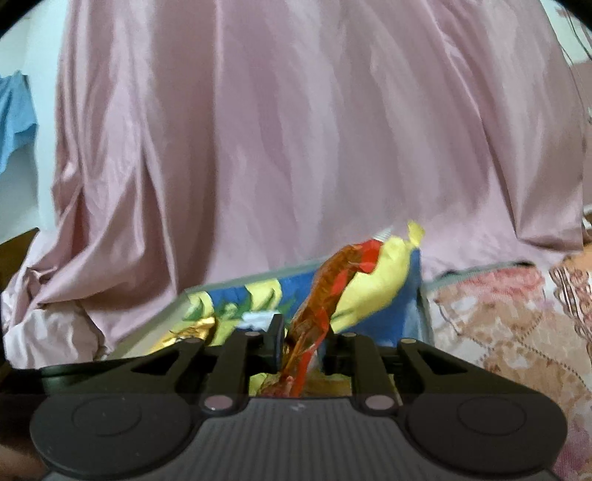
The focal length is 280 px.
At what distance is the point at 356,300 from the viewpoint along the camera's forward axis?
284 mm

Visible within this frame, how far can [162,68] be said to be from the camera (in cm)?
35.4

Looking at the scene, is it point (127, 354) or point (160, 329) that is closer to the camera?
point (127, 354)

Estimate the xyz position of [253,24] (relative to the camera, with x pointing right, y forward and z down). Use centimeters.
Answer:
(-7.8, 33.5, -39.3)

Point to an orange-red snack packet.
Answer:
(325,296)

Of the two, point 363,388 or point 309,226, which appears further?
point 309,226

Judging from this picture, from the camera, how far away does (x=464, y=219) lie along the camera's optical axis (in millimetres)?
400

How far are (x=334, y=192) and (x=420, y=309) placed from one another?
26.8cm

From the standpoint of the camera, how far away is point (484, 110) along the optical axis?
0.330 meters

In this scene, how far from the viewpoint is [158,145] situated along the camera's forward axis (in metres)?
0.384

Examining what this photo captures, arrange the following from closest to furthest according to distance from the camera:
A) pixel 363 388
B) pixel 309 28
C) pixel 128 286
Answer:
pixel 363 388
pixel 309 28
pixel 128 286

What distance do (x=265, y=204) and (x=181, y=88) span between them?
0.902 feet

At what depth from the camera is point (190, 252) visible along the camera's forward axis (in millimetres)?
493

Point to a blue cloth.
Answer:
(14, 122)

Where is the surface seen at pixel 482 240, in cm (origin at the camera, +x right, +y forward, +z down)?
(30.0, 37.8, -2.8)

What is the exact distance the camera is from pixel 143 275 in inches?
17.44

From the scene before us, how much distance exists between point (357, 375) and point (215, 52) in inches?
23.60

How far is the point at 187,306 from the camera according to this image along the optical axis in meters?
0.419

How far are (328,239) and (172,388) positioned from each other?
0.398m

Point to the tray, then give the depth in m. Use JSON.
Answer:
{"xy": [159, 322], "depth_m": 0.366}
